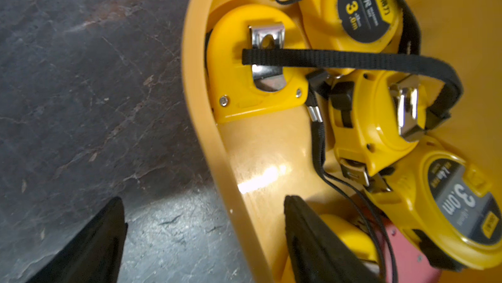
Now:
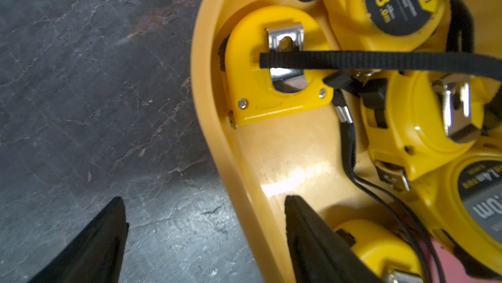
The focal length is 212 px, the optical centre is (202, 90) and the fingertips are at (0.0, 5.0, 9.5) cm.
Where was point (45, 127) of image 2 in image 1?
out of view
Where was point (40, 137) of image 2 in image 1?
out of view
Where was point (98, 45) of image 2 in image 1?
[45, 31]
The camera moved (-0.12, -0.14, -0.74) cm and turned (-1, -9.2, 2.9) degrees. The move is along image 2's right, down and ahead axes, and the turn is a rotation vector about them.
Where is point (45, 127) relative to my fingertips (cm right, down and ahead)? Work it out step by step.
Same point in image 1: out of view, so can't triangulate
Depth by eye ≈ 12.1 cm
Right of the camera = (x - centre x) * depth / focal length = (45 - 202) * 12.1 / 212 = -9.0 cm
Down from the camera = (y - centre y) * depth / focal length = (127 - 90) * 12.1 / 212 = 2.1 cm
From the fingertips = (right, down, depth) - fingertips = (-9.0, 2.1, 12.1) - (0.0, 5.0, 9.5) = (-9.0, -2.9, 2.6) cm
Would closing now pinch that exact spot? no
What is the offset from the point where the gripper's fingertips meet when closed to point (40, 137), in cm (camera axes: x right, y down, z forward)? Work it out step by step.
Same point in image 1: out of view, so can't triangulate
Depth by eye ≈ 12.1 cm
Right of the camera ≈ -9.3 cm
Down from the camera ≈ 2.5 cm
From the fingertips = (right, down, depth) - fingertips = (-9.3, 2.5, 12.1) - (0.0, 5.0, 9.5) = (-9.3, -2.5, 2.6) cm
Would closing now pinch that exact spot? no
